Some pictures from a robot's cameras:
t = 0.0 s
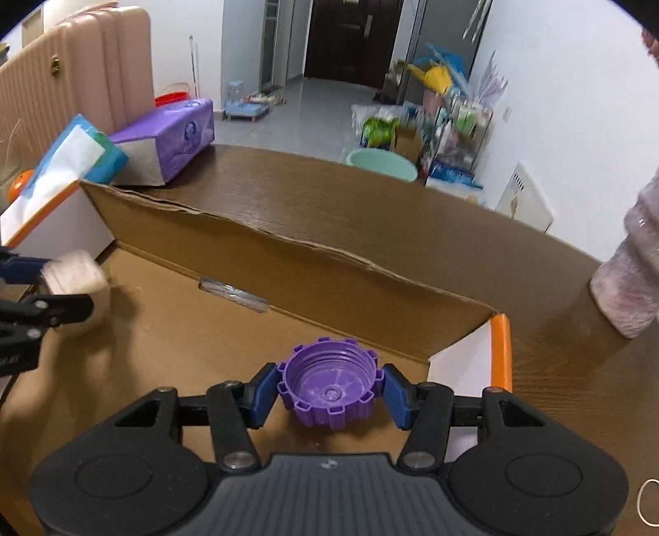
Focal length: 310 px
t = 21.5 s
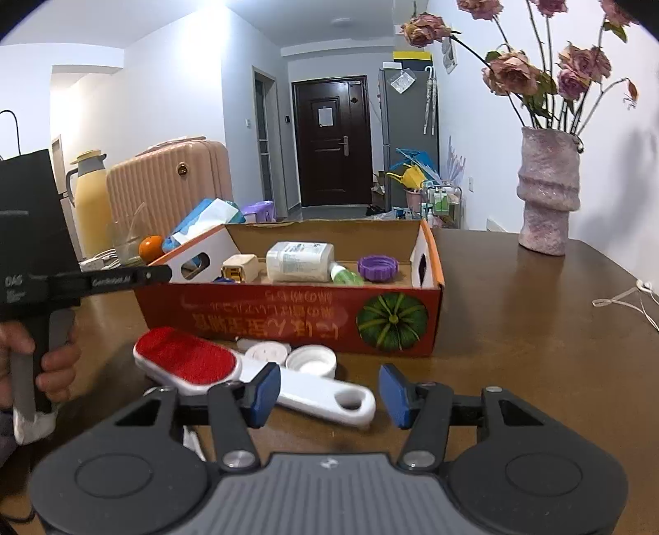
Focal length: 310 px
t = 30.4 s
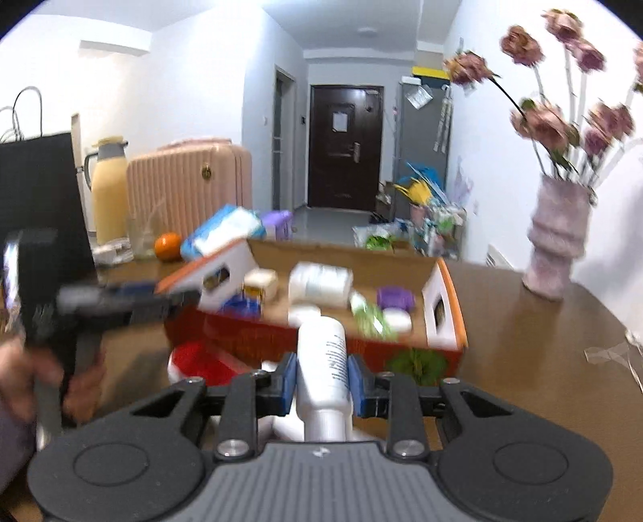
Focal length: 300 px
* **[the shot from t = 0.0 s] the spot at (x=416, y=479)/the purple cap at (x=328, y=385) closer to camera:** The spot at (x=416, y=479).
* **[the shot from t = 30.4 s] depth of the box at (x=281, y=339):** 274 mm.
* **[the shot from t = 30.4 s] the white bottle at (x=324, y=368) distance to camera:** 129 mm.
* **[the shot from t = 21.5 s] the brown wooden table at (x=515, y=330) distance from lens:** 285 mm.
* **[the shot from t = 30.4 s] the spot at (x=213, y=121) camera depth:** 2468 mm.
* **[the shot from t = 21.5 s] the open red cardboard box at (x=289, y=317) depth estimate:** 268 mm.
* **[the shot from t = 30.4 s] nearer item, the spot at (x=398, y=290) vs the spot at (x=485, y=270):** The spot at (x=398, y=290).
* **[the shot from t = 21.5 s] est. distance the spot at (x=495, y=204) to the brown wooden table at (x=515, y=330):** 1265 mm.
